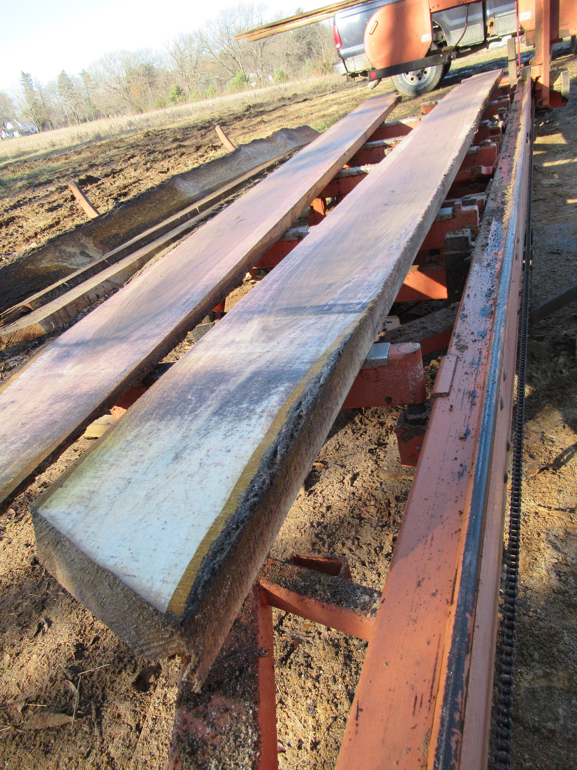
Estimate depth: the rough-sawn lumber at (245, 413). Reply in plain English. -> Roughly 1.55 meters from the viewpoint.
